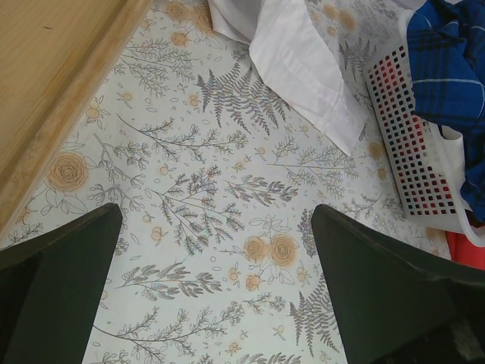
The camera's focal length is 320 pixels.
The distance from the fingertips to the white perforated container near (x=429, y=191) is forty-four centimetres.
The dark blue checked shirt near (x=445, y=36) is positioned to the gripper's right.
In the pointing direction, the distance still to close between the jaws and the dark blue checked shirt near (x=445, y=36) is thirty-one centimetres.
